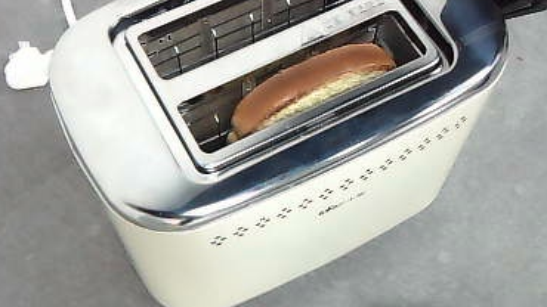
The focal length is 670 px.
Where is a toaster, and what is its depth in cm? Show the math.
Location: (221, 220)
Edges: (94, 191), (493, 3)
Size in the image = √((493 - 94)² + (191 - 3)²) = 441 px
True size ≈ 25.0 cm
Distance from the camera = focal length · true size / size in the image = 670 · 25.0 / 441 = 38.0 cm
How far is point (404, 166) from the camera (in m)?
0.406
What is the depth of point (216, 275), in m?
0.417
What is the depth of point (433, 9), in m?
0.385
